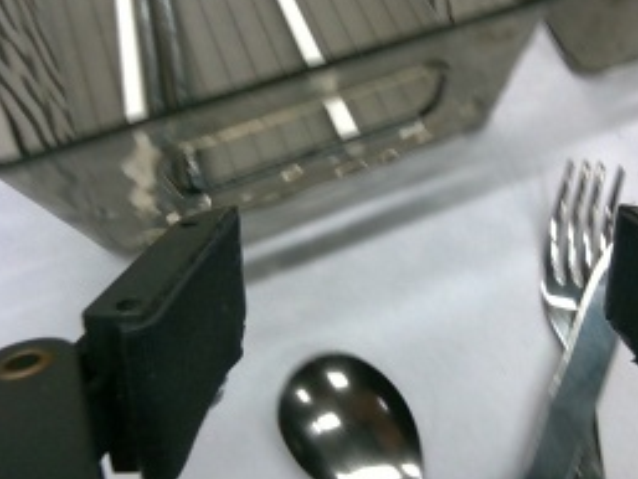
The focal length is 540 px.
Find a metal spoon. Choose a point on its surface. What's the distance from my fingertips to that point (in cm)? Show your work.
Where the fingertips would meet: at (430, 237), depth ≈ 11.4 cm
Metal spoon: at (346, 420), depth ≈ 15.8 cm
Forward = object depth - fingertip depth = 15.8 - 11.4 = 4.4 cm
Right of the fingertips ≈ -2.1 cm
Down from the fingertips ≈ 5.7 cm
Total distance = √(forward² + right² + down²) = √(4.4² + (-2.1)² + 5.7²) = 7.5 cm
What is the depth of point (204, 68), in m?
0.212
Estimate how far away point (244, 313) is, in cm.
10.0
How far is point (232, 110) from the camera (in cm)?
12.7
